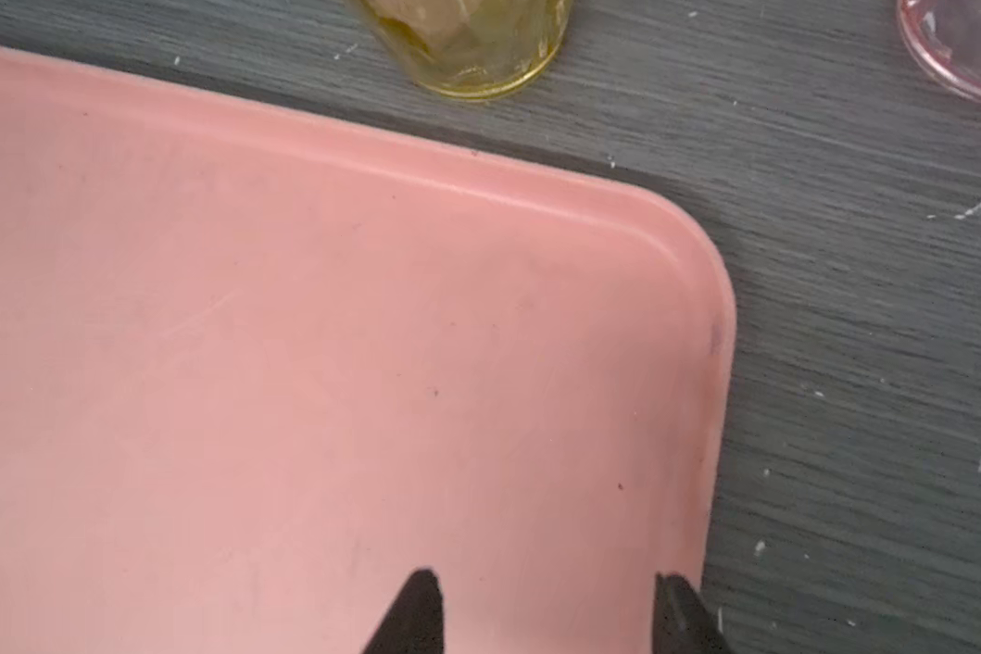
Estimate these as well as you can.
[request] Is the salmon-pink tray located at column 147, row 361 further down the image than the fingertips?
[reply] No
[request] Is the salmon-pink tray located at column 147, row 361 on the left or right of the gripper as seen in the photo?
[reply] Left
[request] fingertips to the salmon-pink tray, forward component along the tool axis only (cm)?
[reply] Approx. 8.7 centimeters
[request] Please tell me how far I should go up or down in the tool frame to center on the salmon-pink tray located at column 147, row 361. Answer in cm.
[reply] Down: 2.1 centimeters
